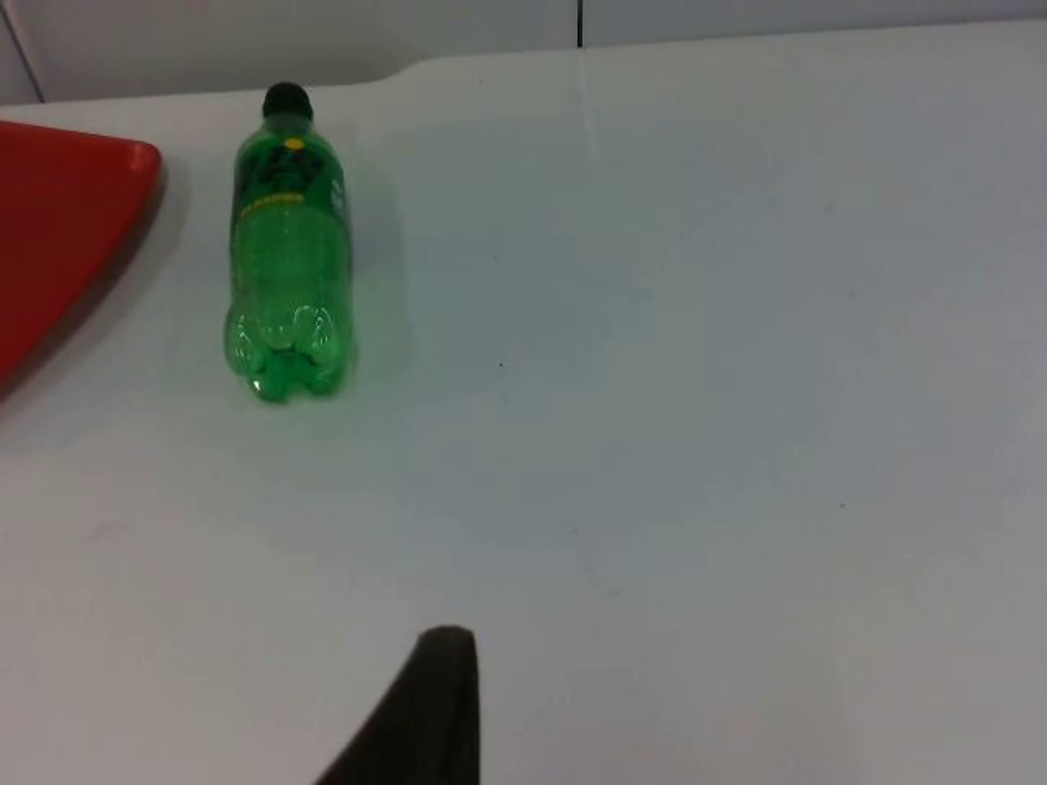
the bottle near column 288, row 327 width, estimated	61mm.
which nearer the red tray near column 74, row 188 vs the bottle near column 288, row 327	The bottle.
